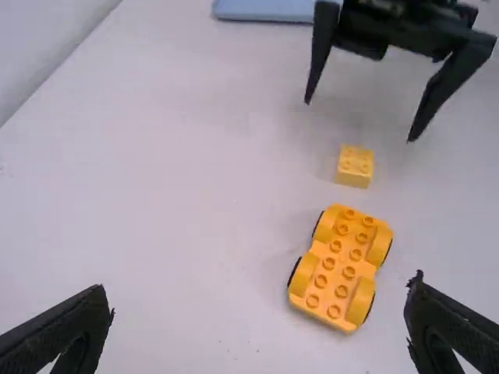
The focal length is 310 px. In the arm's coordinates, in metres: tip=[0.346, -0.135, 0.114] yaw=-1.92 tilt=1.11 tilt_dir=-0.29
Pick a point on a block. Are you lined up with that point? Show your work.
Block: pixel (355, 167)
Going straight down, the gripper lands at: (281, 365)
Gap right in the image ≈ 0.080 m
Gap up in the image ≈ 0.161 m
Image right, in the arm's axes = (cos(yaw), sin(yaw)) = (cos(-1.92), sin(-1.92)) = (-0.342, -0.940)
Image up, in the arm's axes = (-sin(yaw), cos(yaw)) = (0.940, -0.342)
Move = gap right × image right + gap up × image up = 0.080 × (-0.342, -0.940) + 0.161 × (0.940, -0.342) = (0.124, -0.130) m
Goal = tip + move = (0.346, -0.135) + (0.124, -0.130) = (0.470, -0.265) m
Length of the move = √(0.124² + (-0.130)²) = 0.180 m
Lined up (within 0.02 m)? 0.180 ≥ 0.02, so no
